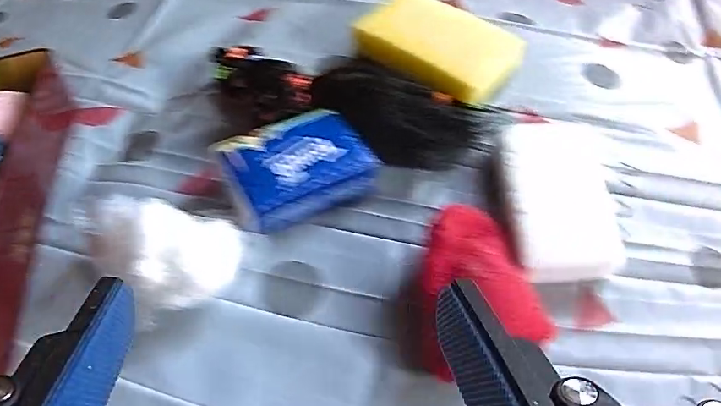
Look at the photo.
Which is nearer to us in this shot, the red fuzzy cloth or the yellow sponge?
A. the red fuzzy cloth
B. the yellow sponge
A

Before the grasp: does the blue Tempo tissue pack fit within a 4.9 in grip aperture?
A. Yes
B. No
A

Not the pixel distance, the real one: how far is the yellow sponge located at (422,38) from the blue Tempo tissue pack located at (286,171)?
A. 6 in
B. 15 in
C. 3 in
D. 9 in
A

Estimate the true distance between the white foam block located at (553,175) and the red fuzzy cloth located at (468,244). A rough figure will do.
3 in

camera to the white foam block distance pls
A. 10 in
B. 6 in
A

